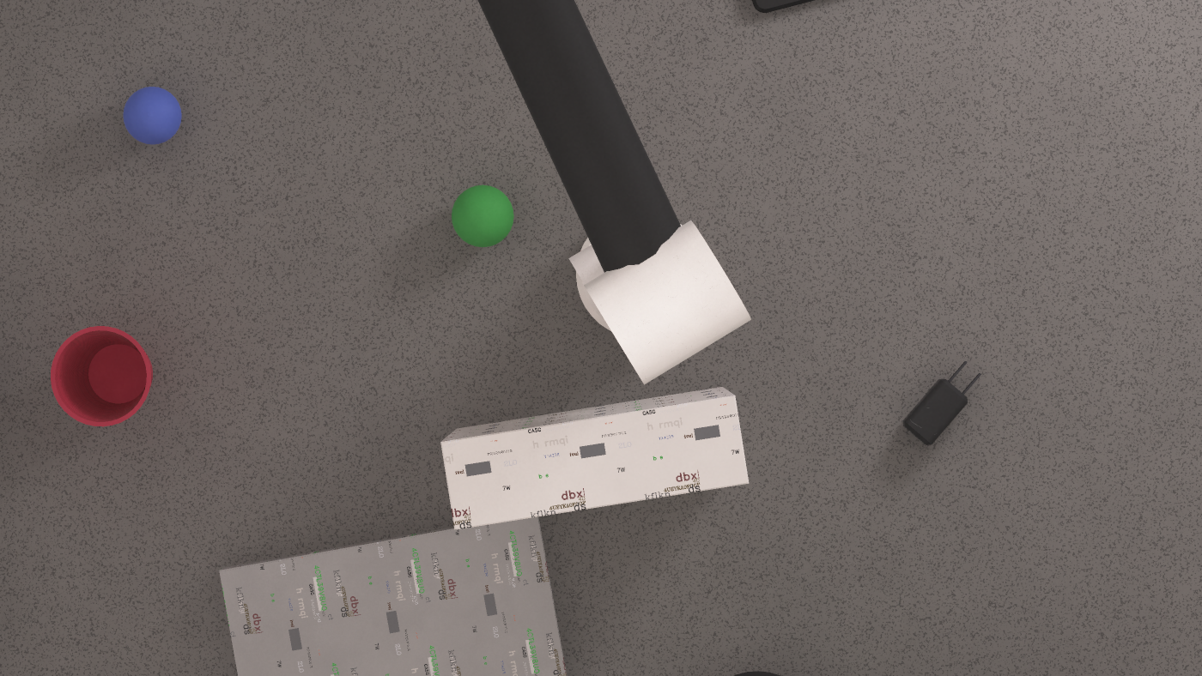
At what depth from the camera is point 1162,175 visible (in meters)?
2.78

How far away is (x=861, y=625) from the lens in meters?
2.79

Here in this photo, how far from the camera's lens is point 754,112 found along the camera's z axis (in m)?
2.78

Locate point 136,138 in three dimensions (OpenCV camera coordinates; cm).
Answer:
(-31.8, -13.7, 276.0)

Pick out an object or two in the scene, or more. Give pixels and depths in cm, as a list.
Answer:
- ball (482, 215): 274.1 cm

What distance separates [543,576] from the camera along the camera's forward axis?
2.76 meters

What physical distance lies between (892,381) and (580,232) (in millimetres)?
239

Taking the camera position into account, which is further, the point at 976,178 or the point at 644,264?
the point at 976,178

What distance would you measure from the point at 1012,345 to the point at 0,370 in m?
0.70

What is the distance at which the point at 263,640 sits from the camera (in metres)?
2.76

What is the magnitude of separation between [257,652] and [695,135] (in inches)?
18.36

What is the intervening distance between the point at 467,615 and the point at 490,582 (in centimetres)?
2.8

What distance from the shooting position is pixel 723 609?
2.79 metres

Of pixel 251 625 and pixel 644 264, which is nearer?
pixel 644 264

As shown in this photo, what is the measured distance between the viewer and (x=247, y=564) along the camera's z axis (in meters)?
2.77

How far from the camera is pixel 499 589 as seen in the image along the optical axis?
2759 millimetres

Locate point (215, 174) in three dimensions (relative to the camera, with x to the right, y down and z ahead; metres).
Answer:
(-0.267, -0.113, 2.784)

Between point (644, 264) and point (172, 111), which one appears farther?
point (172, 111)
